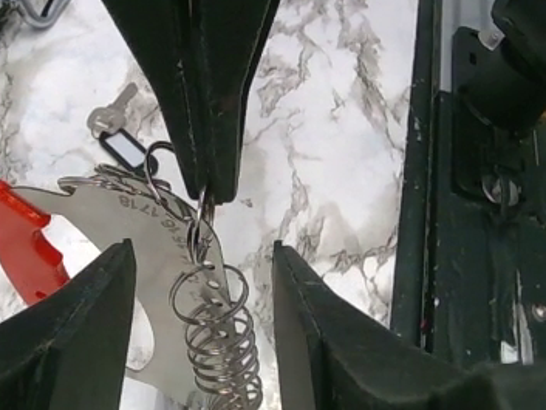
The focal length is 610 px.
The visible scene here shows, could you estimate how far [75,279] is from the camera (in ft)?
0.383

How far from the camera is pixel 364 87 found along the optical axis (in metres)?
0.507

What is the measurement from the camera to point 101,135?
40.5cm

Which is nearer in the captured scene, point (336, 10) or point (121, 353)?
point (121, 353)

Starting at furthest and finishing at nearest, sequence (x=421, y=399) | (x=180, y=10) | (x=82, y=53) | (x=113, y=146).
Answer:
(x=82, y=53)
(x=113, y=146)
(x=180, y=10)
(x=421, y=399)

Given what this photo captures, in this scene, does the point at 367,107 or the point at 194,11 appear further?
the point at 367,107

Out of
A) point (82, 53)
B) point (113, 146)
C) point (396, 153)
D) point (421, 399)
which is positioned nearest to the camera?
point (421, 399)

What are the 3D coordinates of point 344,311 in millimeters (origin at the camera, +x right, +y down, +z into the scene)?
(12, 18, 104)

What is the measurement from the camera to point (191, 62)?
0.120m

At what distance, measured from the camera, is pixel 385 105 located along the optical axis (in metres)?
0.502

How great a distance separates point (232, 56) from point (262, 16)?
0.011m

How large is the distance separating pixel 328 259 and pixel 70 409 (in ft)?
1.074

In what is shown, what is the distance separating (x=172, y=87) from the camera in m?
0.124

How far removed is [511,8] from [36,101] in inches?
13.32

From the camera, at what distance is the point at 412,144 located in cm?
48.9

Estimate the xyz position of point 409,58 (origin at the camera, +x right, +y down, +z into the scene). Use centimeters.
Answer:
(12.0, -13.1, 54.4)

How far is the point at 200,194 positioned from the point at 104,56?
33.3 cm

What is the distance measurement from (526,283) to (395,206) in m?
0.104

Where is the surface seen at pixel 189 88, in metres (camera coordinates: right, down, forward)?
(-0.017, -0.024, 0.124)

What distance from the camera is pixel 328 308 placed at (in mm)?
105

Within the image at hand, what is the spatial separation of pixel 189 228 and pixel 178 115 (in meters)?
0.036

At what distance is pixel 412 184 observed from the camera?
468 millimetres
